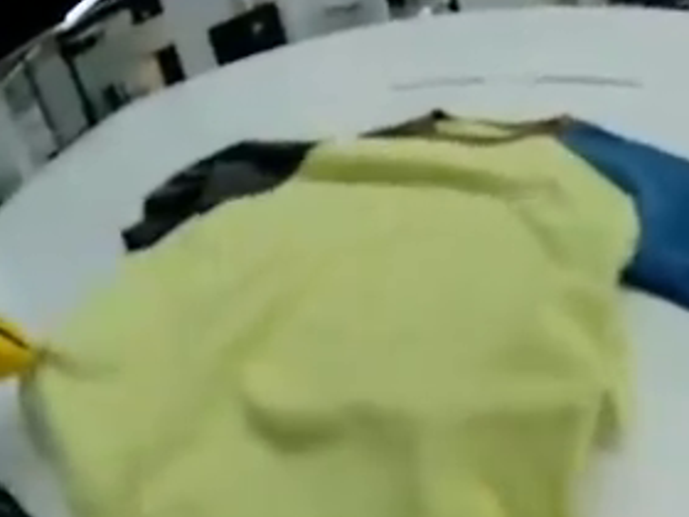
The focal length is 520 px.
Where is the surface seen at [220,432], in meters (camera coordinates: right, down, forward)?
(-0.050, 0.063, 0.190)

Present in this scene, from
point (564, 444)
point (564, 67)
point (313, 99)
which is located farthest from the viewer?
point (313, 99)

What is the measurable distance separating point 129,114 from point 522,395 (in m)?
1.727

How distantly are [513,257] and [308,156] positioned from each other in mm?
231

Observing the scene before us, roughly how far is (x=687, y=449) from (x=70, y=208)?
0.915m

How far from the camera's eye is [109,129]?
59.05 inches

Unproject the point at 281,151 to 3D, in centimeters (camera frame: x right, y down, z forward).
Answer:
(-6.1, -10.0, 47.3)

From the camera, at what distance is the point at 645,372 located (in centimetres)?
17.6

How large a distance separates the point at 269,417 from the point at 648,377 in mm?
148

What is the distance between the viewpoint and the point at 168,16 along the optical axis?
9.856 ft

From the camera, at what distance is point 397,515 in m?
0.133

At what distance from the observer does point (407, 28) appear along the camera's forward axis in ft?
3.469

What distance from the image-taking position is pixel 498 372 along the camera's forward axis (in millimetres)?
160

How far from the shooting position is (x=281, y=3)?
265.9 cm

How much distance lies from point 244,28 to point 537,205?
2.729 meters

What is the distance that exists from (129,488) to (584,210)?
0.256m

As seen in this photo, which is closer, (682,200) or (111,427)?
(111,427)

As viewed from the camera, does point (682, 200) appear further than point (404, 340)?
Yes

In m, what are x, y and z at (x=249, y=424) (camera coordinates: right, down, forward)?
(-0.037, 0.059, 0.186)

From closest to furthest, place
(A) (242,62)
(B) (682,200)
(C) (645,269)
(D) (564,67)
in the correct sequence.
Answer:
(C) (645,269), (B) (682,200), (D) (564,67), (A) (242,62)

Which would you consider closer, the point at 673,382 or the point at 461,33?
the point at 673,382

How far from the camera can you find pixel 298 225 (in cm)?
35.2

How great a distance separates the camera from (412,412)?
6.11 inches
